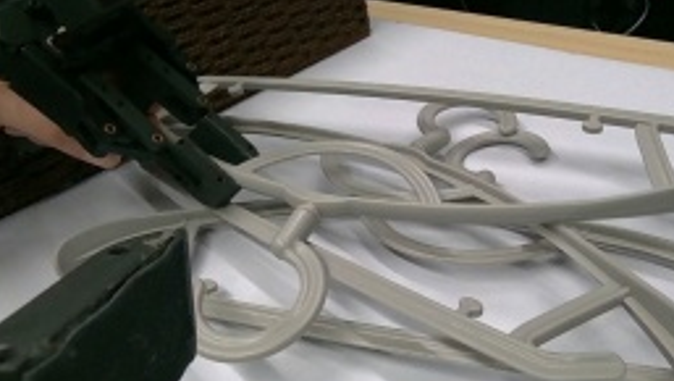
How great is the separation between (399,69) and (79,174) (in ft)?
0.859

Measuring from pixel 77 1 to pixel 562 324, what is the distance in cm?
25.0

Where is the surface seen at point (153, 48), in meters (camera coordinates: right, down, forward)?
(-0.099, -0.077, 0.327)

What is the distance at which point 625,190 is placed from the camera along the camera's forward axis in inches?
11.45

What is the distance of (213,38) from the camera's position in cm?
46.9

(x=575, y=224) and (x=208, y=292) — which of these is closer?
(x=575, y=224)

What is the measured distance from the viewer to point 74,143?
12.32 inches

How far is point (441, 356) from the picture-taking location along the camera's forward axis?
0.223m

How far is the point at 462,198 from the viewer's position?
1.008 feet

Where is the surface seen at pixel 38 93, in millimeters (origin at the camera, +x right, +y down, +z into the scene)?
(-134, -44, 277)

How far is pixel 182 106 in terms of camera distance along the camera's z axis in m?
0.330

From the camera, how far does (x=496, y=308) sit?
0.246m

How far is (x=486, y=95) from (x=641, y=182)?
0.113 meters

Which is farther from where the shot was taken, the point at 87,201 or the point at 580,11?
the point at 580,11

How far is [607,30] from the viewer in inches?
59.13

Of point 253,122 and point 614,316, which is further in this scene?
point 253,122

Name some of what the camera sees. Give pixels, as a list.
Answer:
- hangers [481,216]

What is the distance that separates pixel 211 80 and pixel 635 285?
0.311 metres
